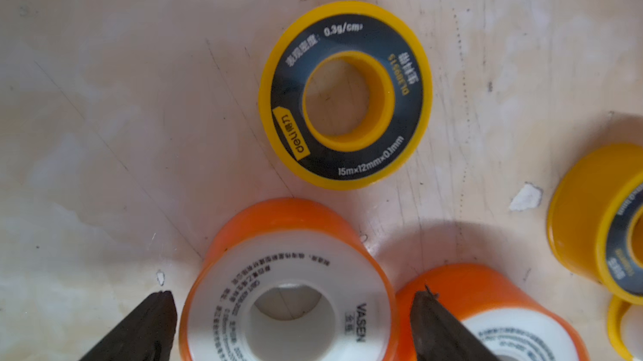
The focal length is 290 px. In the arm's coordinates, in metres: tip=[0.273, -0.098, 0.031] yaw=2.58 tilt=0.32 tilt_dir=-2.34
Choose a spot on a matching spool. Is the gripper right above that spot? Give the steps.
Matching spool: pixel (624, 204)
Where the gripper would land: (282, 277)
Gap right in the picture ≈ 0.116 m
Gap up in the picture ≈ 0.032 m
Picture right, in the arm's axes = (cos(yaw), sin(yaw)) = (cos(2.58), sin(2.58)) = (-0.846, 0.533)
Picture up, in the arm's axes = (-sin(yaw), cos(yaw)) = (-0.533, -0.846)
Move = gap right × picture right + gap up × picture up = 0.116 × (-0.846, 0.533) + 0.032 × (-0.533, -0.846) = (-0.115, 0.035) m
Goal = tip + move = (0.273, -0.098) + (-0.115, 0.035) = (0.158, -0.063) m
Length of the move = √((-0.115)² + 0.035²) = 0.120 m
Lined up (within 0.02 m)? 0.120 ≥ 0.02, so no
